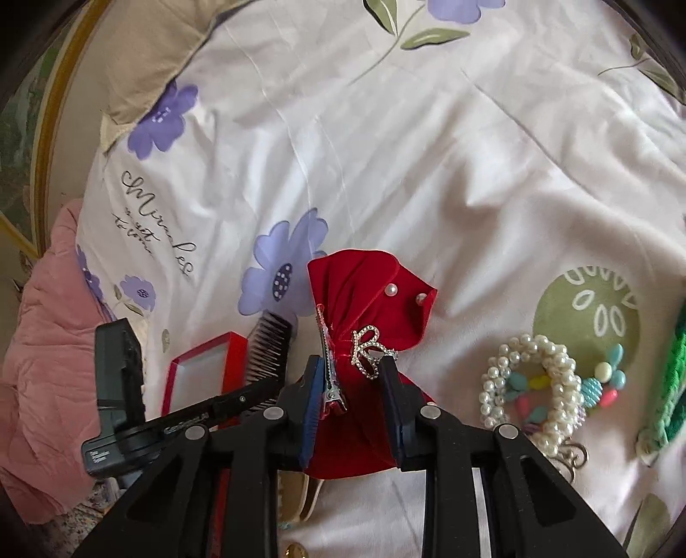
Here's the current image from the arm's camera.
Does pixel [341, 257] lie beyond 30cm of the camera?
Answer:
No.
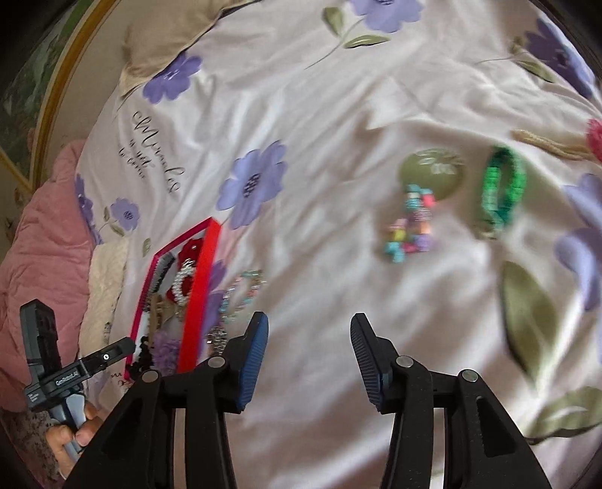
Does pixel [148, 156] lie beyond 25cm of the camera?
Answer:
Yes.
